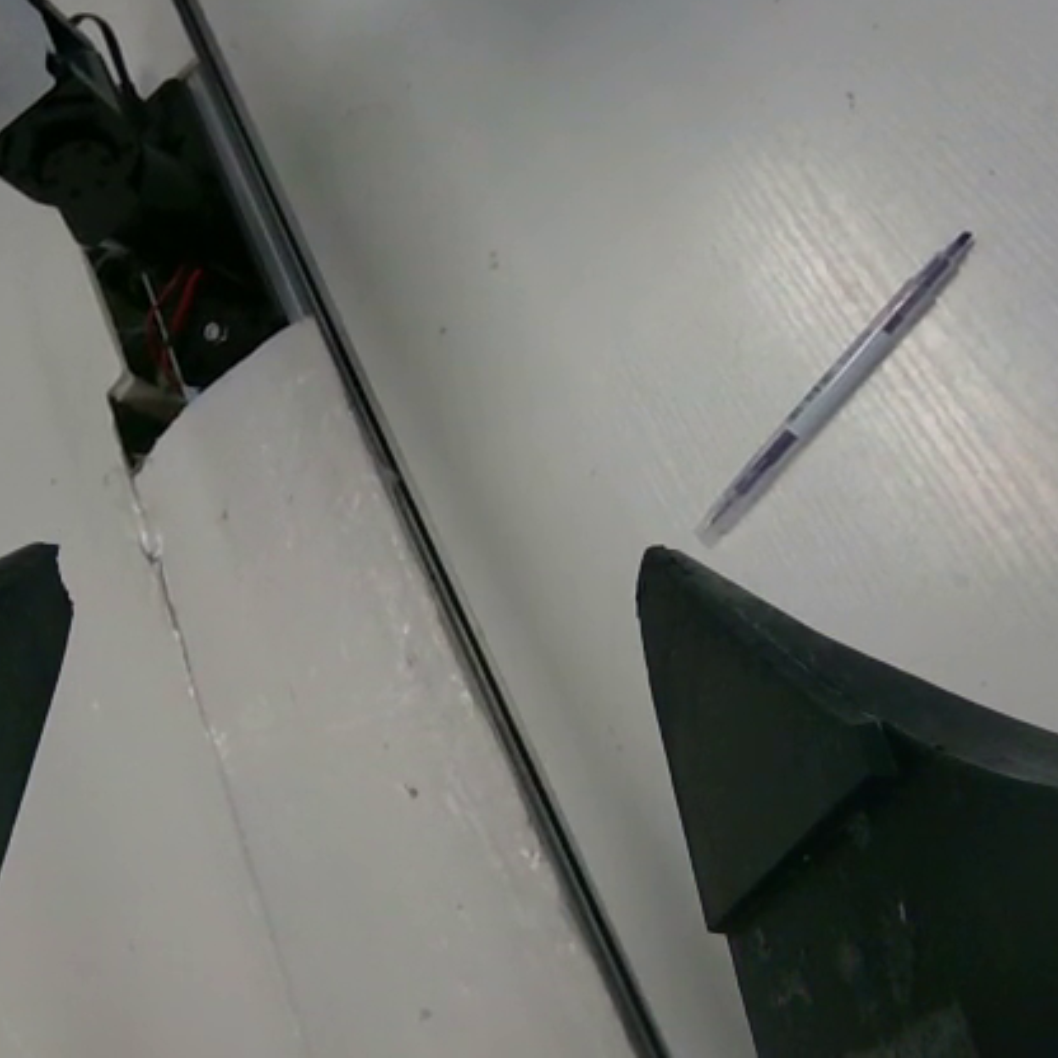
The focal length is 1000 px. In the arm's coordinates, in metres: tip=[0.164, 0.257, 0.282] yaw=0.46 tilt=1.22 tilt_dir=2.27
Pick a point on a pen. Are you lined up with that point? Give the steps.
Pen: pixel (888, 326)
Going straight down, the gripper lands at: (769, 663)
Gap right in the image ≈ 0.055 m
Gap up in the image ≈ 0.118 m
Image right, in the arm's axes = (cos(yaw), sin(yaw)) = (cos(0.46), sin(0.46)) = (0.896, 0.444)
Image up, in the arm's axes = (-sin(yaw), cos(yaw)) = (-0.444, 0.896)
Move = gap right × image right + gap up × image up = 0.055 × (0.896, 0.444) + 0.118 × (-0.444, 0.896) = (-0.003, 0.130) m
New position = tip + move = (0.164, 0.257) + (-0.003, 0.130) = (0.161, 0.387) m
Distance to move = √((-0.003)² + 0.130²) = 0.130 m
Lined up (within 0.02 m)? 0.130 ≥ 0.02, so no
